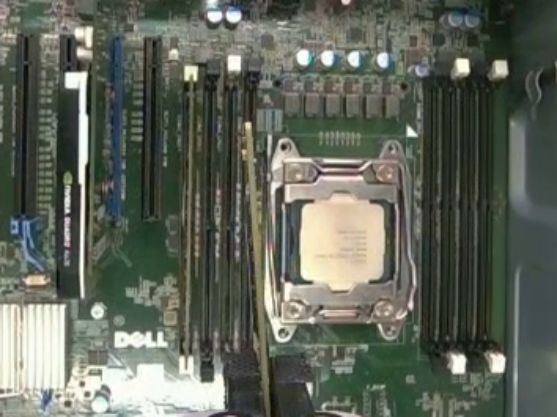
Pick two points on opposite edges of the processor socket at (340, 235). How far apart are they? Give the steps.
Actual size ≈ 8.3 cm
Opposite edges: (340, 159), (340, 323)
Apparent size = 323 - 159 = 164 px
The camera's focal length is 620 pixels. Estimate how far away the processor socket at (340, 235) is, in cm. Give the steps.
Distance = focal length × actual size / apparent size = 620 × 8.3 / 164 = 31.4 cm
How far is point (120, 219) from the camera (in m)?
0.31
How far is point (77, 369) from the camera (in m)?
0.31
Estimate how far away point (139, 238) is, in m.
0.31
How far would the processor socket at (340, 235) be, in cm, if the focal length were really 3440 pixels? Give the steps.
Distance = focal length × actual size / apparent size = 3440 × 8.3 / 164 = 174.1 cm
